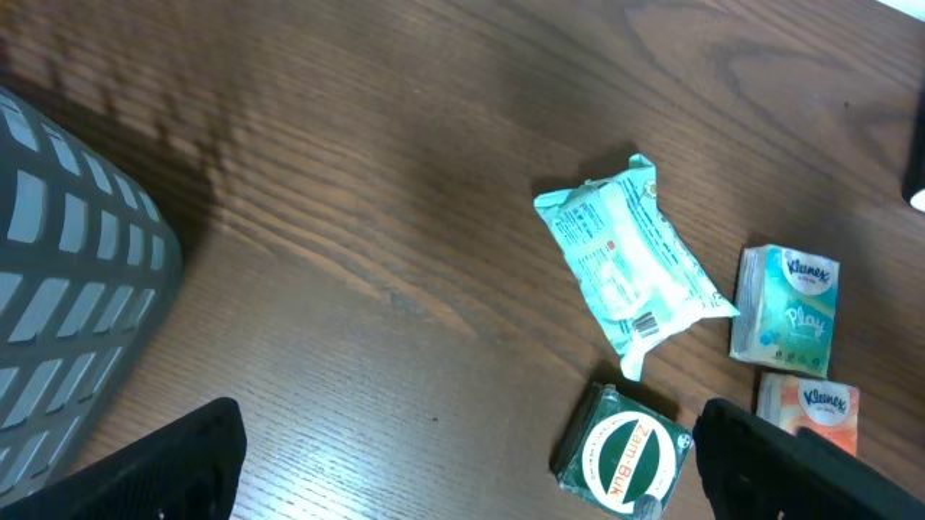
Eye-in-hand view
Pretend the robot grabs the printed barcode @ (x=643, y=324) and brings it to the grey basket @ (x=91, y=269). Does the gripper carry it left or right in the frame?
Answer: left
Which is farther from the tips of the gripper's fingers, the Kleenex pack @ (x=788, y=279) or the pale green wipes packet @ (x=651, y=293)?
Answer: the Kleenex pack
To reach where the Kleenex pack @ (x=788, y=279) sits, must the grey basket @ (x=91, y=269) move closer to the camera or farther from the camera?
Answer: farther
Is moving the gripper left a move toward the dark green Zam-Buk tin @ (x=625, y=447)? Reply YES or NO.
Answer: NO
The grey basket @ (x=91, y=269) is the goal; which way does the dark green Zam-Buk tin @ (x=625, y=447) move relative to the camera: farther or closer?
Answer: closer
Determine whether the grey basket @ (x=91, y=269) is down or up from the dark green Zam-Buk tin @ (x=625, y=447) in the image.
Answer: up
Does sliding the printed barcode @ (x=643, y=324) across to the grey basket @ (x=91, y=269) bring it closer to the camera or take it farther from the camera?
Answer: closer
Which direction in the image, down or up, should the printed barcode @ (x=643, y=324) be moved toward the dark green Zam-Buk tin @ (x=625, y=447)?
Answer: down
